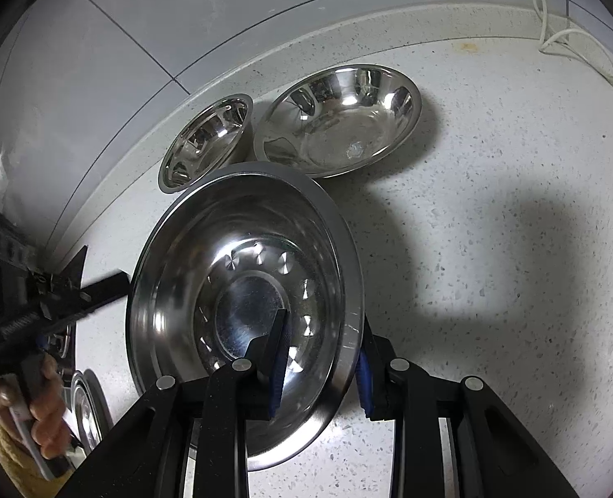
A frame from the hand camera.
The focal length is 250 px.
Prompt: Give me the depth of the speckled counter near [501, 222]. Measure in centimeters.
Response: approximately 11.4cm

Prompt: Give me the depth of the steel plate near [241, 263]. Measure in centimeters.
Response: approximately 17.7cm

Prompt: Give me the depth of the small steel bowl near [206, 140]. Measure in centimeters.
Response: approximately 25.9cm

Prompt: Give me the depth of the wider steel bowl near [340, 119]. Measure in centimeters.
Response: approximately 19.3cm

